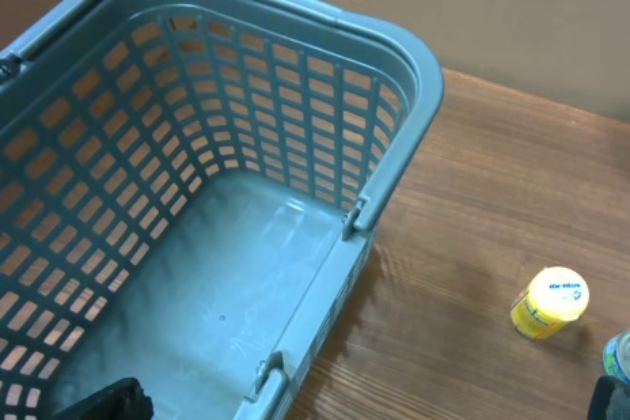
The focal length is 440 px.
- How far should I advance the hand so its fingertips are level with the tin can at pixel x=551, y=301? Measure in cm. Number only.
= 30.2
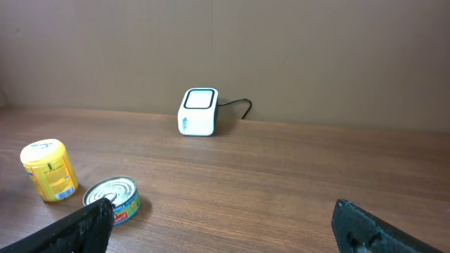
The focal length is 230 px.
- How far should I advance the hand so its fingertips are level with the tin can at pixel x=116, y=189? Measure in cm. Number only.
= 19.7
